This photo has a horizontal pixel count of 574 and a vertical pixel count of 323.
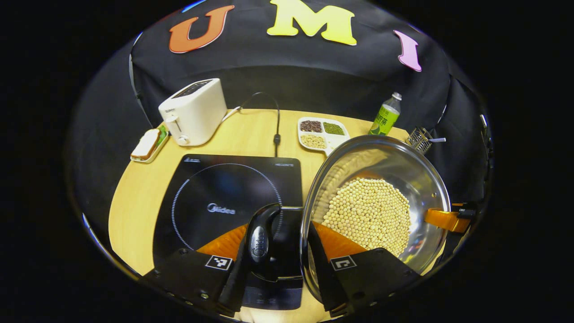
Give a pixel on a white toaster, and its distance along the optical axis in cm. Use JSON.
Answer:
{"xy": [194, 110], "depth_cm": 27.3}

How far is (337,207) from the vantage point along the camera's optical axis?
0.618 ft

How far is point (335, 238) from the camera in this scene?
9.9 centimetres

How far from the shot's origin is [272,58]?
1.248 feet

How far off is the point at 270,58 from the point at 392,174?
538 mm

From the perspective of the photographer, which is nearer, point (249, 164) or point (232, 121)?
point (249, 164)

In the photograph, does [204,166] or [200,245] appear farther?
[204,166]

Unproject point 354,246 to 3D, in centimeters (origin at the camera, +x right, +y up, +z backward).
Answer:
(5.2, -7.1, -8.3)

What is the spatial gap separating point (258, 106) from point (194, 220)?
1.622 ft

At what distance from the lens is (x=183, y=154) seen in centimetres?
33.2

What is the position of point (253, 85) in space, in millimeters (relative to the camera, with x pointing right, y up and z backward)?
(-124, 347, -471)

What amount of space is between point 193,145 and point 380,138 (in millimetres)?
430

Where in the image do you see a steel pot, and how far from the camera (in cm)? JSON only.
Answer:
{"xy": [403, 166], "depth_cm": 19.4}

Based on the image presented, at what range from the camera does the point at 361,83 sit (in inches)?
17.48

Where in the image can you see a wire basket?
(419, 139)

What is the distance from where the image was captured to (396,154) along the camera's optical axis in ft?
0.609

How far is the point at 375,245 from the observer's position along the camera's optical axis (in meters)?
0.147

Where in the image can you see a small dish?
(147,144)

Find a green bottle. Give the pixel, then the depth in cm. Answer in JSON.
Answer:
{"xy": [385, 117], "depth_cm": 32.0}

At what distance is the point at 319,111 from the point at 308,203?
556 millimetres

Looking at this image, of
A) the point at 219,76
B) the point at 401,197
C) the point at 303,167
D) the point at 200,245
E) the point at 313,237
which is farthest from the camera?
the point at 219,76

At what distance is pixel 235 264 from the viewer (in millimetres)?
64

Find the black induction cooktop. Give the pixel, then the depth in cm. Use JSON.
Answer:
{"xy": [223, 188], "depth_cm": 22.8}
